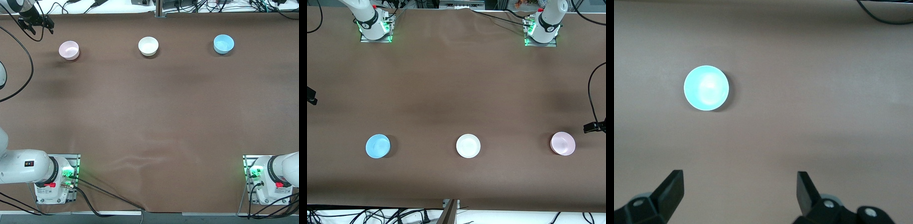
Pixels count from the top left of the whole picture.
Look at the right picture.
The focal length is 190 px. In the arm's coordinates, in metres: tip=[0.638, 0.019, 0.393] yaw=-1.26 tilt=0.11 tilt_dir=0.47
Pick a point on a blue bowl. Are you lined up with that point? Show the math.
Blue bowl: at (706, 88)
Spot straight below the gripper: (752, 124)
Offset right in the image ~ -0.127 m
Offset up in the image ~ 0.106 m
Image right, in the arm's axes = (cos(yaw), sin(yaw)) = (cos(-1.26), sin(-1.26)) = (0.306, -0.952)
Image up, in the arm's axes = (-sin(yaw), cos(yaw)) = (0.952, 0.306)
Move = offset right * image right + offset up * image up = -0.127 * (0.306, -0.952) + 0.106 * (0.952, 0.306) = (0.062, 0.153) m
Target = tip + move = (0.638, 0.019) + (0.062, 0.153) = (0.700, 0.172) m
Distance to move = sqrt(0.062**2 + 0.153**2) = 0.165 m
Lined up (within 0.02 m)? 0.165 >= 0.02, so no
